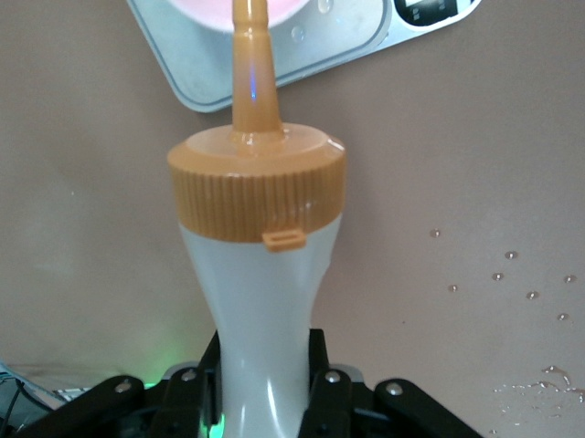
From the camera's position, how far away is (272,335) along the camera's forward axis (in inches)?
4.09

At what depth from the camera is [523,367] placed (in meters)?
0.383

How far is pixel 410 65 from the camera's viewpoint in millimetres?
242

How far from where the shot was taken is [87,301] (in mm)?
434

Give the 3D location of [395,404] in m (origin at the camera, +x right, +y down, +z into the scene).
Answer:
(0.029, 0.053, 0.102)

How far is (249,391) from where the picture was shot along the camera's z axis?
11.4 centimetres

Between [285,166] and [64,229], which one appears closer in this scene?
[285,166]

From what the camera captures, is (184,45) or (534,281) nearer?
(184,45)

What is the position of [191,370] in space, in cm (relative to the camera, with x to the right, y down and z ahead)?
(-3.5, 5.2, 12.0)

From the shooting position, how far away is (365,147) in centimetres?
27.8

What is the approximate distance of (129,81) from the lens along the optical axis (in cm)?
27.6

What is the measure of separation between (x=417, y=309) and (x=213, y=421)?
0.283 m

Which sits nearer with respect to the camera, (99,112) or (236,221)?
(236,221)

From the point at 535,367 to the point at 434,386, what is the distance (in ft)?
0.360

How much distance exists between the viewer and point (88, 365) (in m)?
0.517

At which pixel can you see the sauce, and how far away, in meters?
(260, 265), 0.090 meters

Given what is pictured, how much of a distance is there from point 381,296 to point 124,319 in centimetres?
31.7

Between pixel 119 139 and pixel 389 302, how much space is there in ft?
0.981
